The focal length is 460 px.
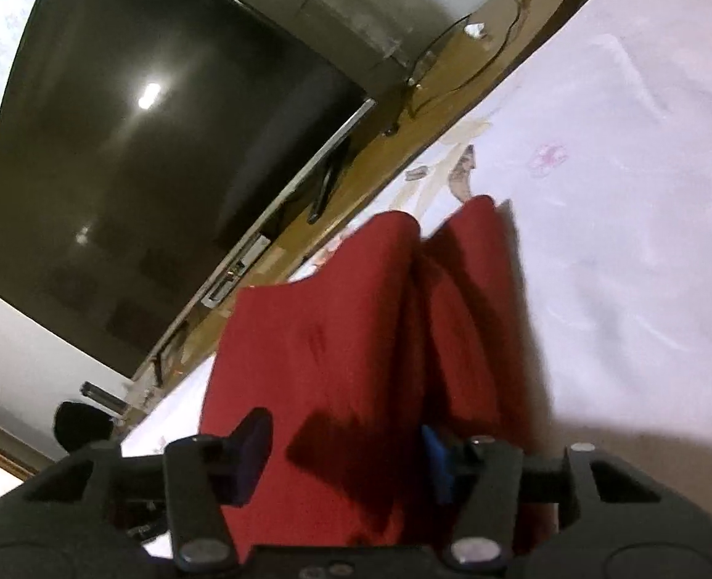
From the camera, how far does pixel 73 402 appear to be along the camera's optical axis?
198.1 cm

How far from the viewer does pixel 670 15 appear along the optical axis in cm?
18.6

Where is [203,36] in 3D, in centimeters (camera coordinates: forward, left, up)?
(67.4, 25.9, 44.0)

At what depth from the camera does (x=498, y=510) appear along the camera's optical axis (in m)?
0.068

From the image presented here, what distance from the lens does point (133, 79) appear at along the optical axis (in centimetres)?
72.2

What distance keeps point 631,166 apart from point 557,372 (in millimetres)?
99

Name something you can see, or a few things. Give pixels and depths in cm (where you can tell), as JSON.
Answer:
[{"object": "garment", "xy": [354, 337]}, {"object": "black television", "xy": [157, 140], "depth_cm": 81.0}]

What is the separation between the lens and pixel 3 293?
1.129 meters

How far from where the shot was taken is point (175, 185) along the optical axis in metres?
0.883

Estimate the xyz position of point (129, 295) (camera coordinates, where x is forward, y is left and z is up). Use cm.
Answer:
(110.2, 59.3, -0.9)

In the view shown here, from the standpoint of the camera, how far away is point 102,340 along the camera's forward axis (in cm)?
124.4

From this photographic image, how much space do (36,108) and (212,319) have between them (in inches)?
26.48

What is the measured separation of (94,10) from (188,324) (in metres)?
0.846

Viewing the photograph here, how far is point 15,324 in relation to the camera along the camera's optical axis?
163.5 centimetres

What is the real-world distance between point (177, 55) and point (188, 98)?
0.285ft

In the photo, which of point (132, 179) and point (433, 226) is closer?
point (433, 226)

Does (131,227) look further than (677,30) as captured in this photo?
Yes

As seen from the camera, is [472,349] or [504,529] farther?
[472,349]
